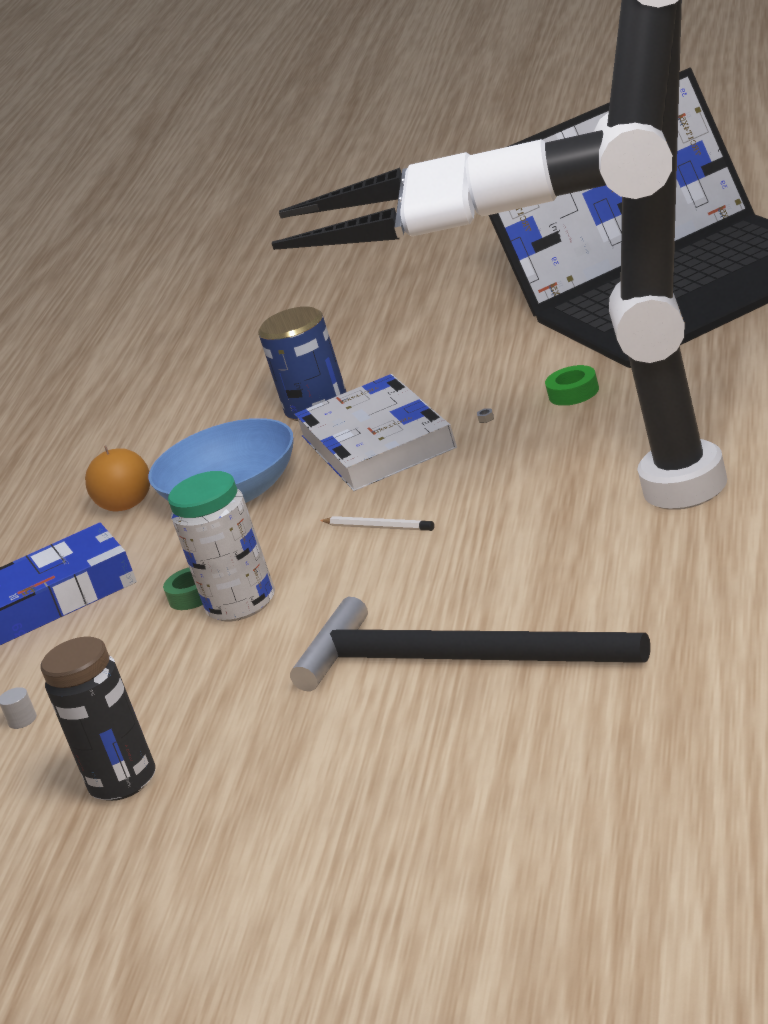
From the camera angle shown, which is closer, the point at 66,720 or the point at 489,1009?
the point at 489,1009

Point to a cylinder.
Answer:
(17,708)

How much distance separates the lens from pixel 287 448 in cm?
217.9

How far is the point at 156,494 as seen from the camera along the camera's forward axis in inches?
89.56

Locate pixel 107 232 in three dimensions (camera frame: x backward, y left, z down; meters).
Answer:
(-3.108, 0.410, -0.415)

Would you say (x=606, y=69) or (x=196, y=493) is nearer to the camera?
(x=196, y=493)

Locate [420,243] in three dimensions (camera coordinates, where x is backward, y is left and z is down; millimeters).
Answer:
(-2719, -47, -349)

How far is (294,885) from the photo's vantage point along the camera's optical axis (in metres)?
1.603

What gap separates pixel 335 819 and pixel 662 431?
50.3 cm

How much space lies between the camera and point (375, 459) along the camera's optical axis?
215.1cm

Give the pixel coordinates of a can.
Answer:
(301, 359)

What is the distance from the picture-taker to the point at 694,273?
236.9cm

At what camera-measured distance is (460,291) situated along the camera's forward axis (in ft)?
8.339

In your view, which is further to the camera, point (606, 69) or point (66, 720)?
point (606, 69)

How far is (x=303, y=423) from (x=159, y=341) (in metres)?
0.466

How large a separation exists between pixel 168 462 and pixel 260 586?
1.062ft

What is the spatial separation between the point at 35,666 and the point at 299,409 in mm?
473

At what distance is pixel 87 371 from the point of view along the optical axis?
2.644 metres

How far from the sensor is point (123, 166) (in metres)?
3.380
